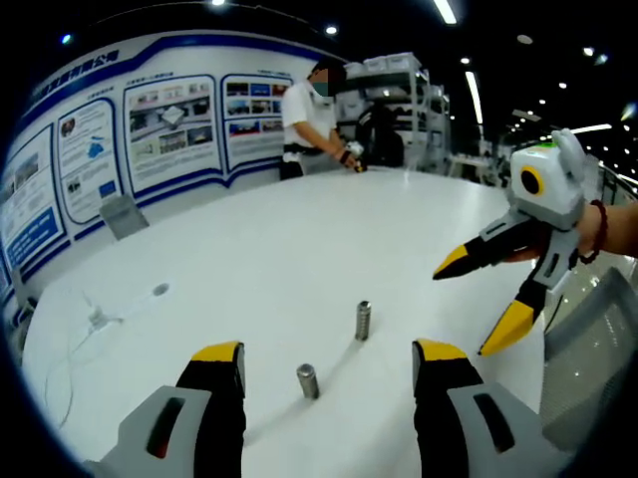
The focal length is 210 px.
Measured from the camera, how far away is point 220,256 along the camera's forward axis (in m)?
0.43

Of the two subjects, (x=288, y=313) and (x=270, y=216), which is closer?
(x=288, y=313)

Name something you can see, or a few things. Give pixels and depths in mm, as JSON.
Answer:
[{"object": "person", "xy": [310, 111], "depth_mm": 1192}]

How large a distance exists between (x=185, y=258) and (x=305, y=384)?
0.43 m

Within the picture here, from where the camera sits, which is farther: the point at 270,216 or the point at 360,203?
the point at 360,203

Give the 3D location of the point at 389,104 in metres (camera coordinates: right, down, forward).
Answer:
(1.078, -2.337, 2.838)

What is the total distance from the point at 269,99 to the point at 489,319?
2643 mm

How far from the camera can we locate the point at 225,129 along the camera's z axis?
175.1 centimetres

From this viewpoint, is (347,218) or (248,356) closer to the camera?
(248,356)

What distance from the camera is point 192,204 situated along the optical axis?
1.77 metres

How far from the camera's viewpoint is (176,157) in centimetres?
148.8

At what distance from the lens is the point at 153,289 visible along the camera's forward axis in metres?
0.32

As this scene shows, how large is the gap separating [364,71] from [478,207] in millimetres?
2168

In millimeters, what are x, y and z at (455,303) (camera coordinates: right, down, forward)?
(200, 91, 270)

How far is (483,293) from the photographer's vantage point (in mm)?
276

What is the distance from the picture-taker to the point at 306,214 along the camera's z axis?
638 mm

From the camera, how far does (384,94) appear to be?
2.75m

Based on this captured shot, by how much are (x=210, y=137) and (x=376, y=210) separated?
6.229 feet
